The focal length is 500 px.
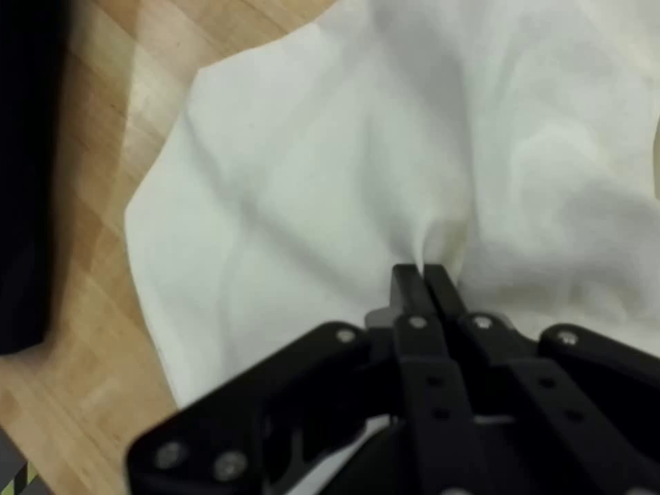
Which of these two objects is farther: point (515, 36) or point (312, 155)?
point (312, 155)

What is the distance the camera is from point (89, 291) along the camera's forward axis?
26.6cm

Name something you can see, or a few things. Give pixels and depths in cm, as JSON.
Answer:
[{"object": "table", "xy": [97, 276], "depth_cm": 26.5}]

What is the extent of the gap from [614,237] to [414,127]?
75mm

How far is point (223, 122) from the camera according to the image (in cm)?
20.7

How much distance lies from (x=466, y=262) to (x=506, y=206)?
0.072ft

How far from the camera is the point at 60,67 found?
26.8 cm

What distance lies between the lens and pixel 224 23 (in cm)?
24.4

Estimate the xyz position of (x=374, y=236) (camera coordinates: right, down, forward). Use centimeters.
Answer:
(1.6, -0.4, 18.0)

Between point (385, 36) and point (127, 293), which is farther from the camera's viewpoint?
point (127, 293)

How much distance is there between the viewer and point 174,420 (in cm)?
9.1

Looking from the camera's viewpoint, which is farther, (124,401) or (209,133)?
(124,401)

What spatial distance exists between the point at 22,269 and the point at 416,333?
0.21m

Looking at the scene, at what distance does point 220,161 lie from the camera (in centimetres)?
20.6

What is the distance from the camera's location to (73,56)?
0.873 feet

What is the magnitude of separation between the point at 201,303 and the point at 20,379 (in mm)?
144

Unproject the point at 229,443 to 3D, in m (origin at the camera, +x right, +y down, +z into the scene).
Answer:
(-0.017, 0.033, 0.086)

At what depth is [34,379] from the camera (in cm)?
27.4
